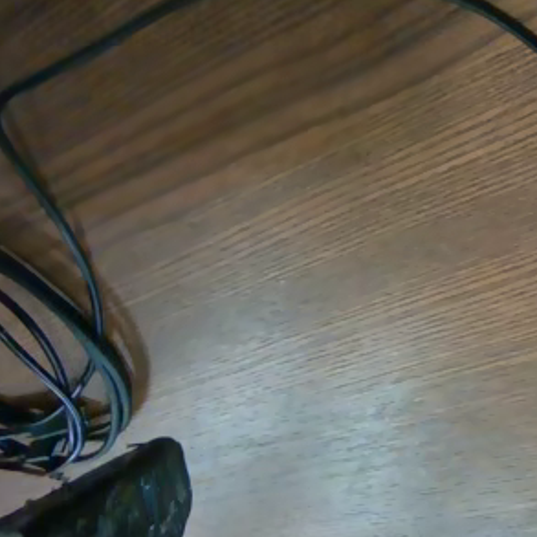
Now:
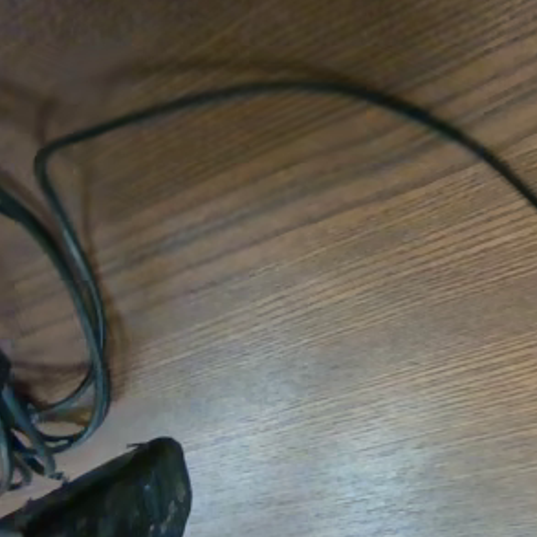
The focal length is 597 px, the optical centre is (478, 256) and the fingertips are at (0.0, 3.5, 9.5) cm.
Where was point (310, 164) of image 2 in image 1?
[264, 79]
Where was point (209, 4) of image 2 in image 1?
out of view
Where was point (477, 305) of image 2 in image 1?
[448, 228]
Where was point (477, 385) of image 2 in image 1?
[453, 314]
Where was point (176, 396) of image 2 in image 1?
[145, 339]
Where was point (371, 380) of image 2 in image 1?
[342, 313]
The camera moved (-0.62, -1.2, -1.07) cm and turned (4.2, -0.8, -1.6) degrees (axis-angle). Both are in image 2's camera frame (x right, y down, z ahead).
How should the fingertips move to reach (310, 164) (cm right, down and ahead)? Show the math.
In image 1: (264, 79)
Lens distortion: small
With the camera's turn undone = (264, 79) rotated by (-4.2, 0.8, 1.6) degrees = (282, 121)
Parallax in y = 121 - 164 = -43 px
Pixels from centre = 121 - 256 = -135 px
Depth = (focal length · move down - pixels from centre · move ahead) / parallax = (597 · (-1.2) - (-135) · (-1.07)) / (-43) = (-716.4 - 144.45) / (-43) = -860.85 / (-43) = 20.0 cm
Right of the camera = (x - centre x) · depth / focal length = (310 - 478) · 20.0 / 597 = -5.6 cm
Down from the camera = (y - centre y) · depth / focal length = (164 - 256) · 20.0 / 597 = -3.1 cm
Offset = (right, down, depth) - fingertips = (-5.6, -3.1, 20.0) - (0.0, 3.5, 9.5) = (-5.6, -6.6, 10.5) cm
Between the fingers? no
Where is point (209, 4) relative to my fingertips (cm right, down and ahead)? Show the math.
In image 1: out of view, so can't triangulate
Estimated depth ≈ 18.3 cm
Right of the camera = (x - centre x) · depth / focal length = (209 - 478) · 18.3 / 597 = -8.2 cm
Down from the camera = (y - centre y) · depth / focal length = (4 - 256) · 18.3 / 597 = -7.7 cm
Offset = (right, down, depth) - fingertips = (-8.2, -7.7, 18.3) - (0.0, 3.5, 9.5) = (-8.2, -11.2, 8.8) cm
Between the fingers? no
